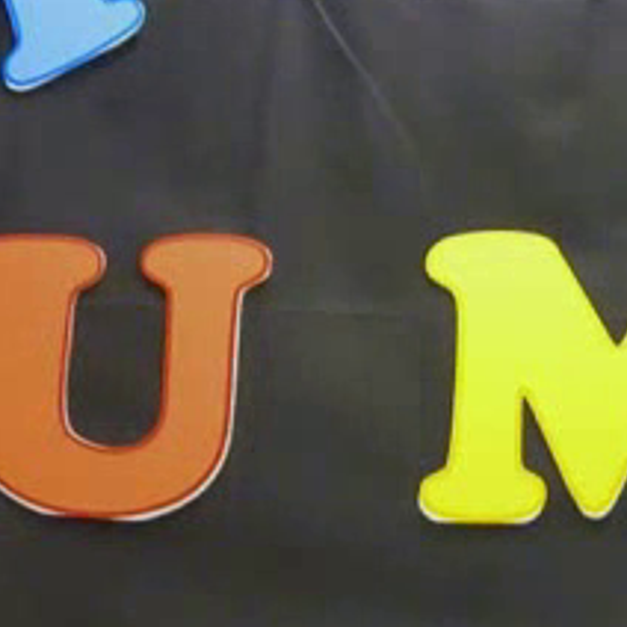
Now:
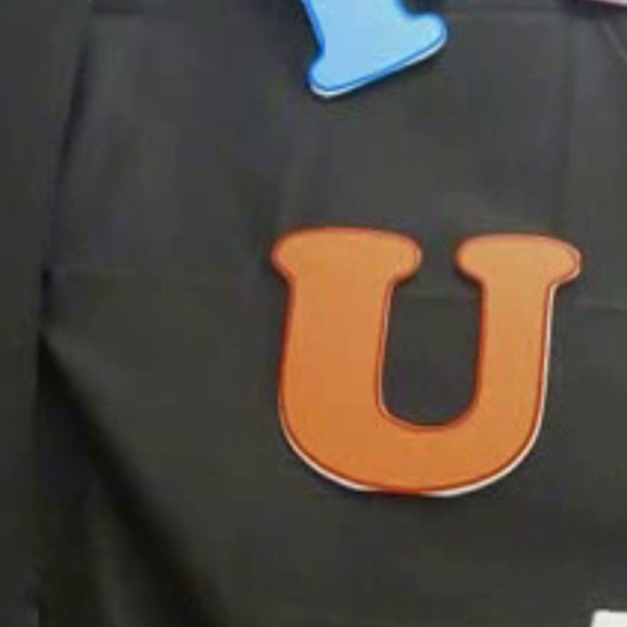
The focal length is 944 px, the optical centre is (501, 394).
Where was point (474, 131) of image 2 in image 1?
[169, 121]
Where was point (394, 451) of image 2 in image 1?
[81, 473]
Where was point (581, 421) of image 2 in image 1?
[274, 437]
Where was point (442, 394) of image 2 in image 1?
[127, 412]
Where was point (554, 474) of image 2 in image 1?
[248, 496]
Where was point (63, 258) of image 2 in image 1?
out of view
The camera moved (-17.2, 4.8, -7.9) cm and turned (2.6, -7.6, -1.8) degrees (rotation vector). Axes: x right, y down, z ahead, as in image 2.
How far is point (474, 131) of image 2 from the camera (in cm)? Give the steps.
Same point in image 1: (169, 121)
Lens distortion: too large to triangulate
Depth ~ 97.8 cm
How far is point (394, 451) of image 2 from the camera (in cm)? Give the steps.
Same point in image 1: (81, 473)
Lens distortion: too large to triangulate
Depth ~ 90.9 cm
